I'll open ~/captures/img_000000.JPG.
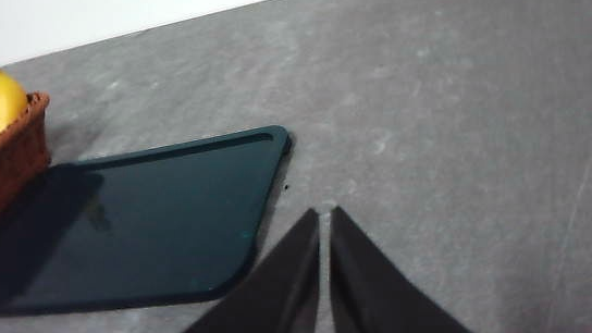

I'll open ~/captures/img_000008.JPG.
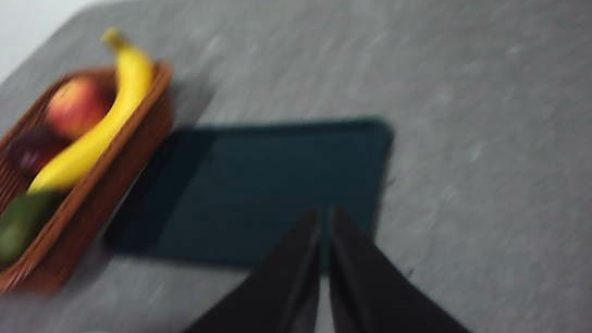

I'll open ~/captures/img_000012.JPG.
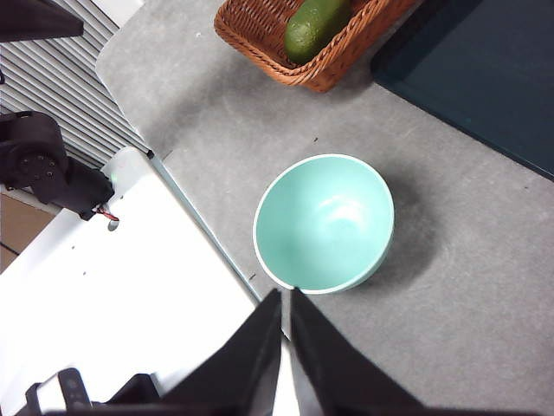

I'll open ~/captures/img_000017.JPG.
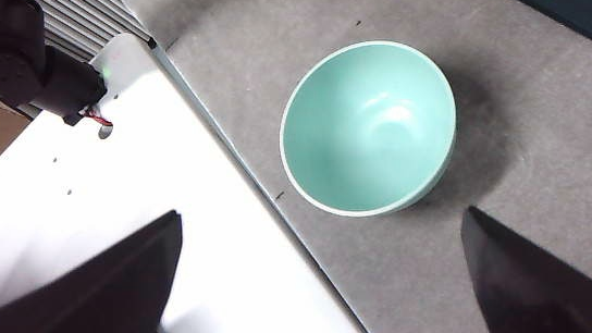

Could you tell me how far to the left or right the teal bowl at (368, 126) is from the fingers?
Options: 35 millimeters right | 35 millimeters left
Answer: 35 millimeters right
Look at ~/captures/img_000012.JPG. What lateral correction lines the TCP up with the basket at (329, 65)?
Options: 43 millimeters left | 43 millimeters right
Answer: 43 millimeters right
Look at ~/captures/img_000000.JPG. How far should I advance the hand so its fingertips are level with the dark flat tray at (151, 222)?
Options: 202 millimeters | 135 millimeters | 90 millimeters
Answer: 202 millimeters
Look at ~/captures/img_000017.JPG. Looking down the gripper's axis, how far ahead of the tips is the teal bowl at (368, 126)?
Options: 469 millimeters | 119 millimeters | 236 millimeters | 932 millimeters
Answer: 236 millimeters
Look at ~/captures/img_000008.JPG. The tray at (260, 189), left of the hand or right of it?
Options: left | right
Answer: left
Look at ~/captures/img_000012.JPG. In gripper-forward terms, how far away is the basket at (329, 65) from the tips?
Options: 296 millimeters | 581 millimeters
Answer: 296 millimeters
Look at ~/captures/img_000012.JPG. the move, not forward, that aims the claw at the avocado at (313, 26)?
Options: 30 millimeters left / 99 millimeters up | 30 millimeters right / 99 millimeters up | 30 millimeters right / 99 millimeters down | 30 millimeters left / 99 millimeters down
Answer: 30 millimeters right / 99 millimeters up
